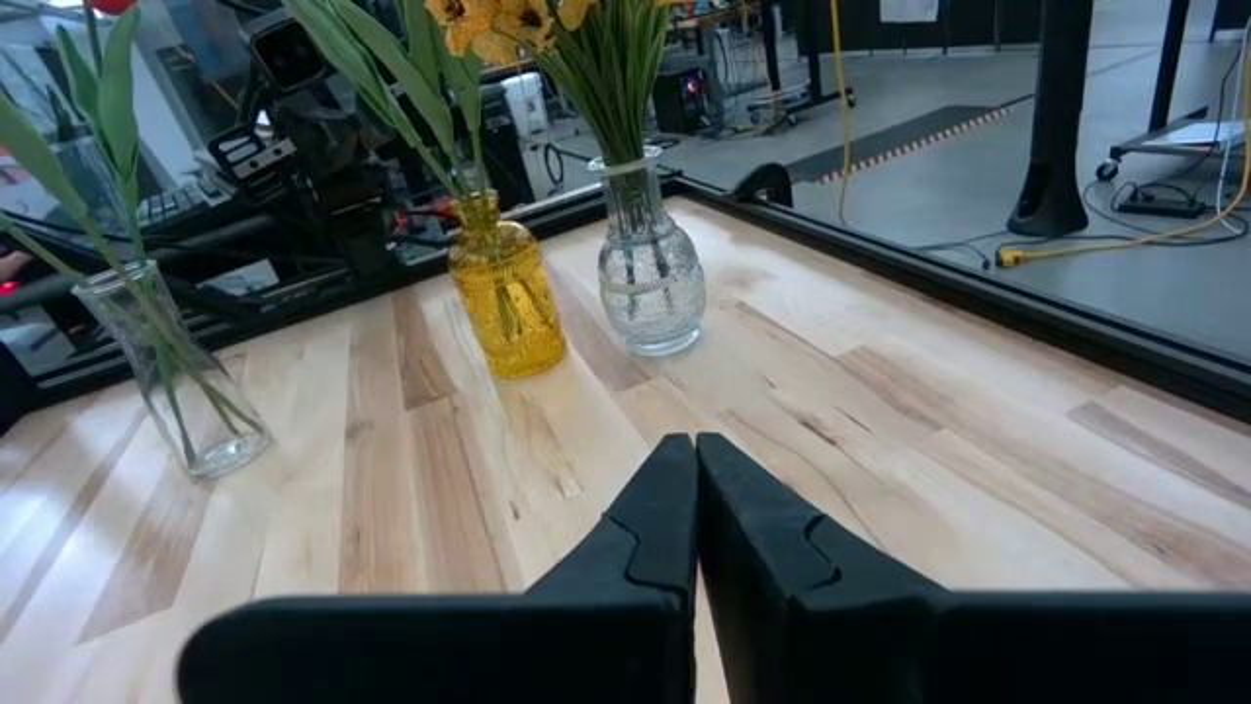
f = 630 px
To stack the green leaf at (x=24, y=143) on top of the yellow vase, which way across the picture must the green leaf be moved, left or right? Answer: Right.
When the wrist drifts left in the image from above the yellow vase, is it going away from or toward the green leaf? Answer: Toward.
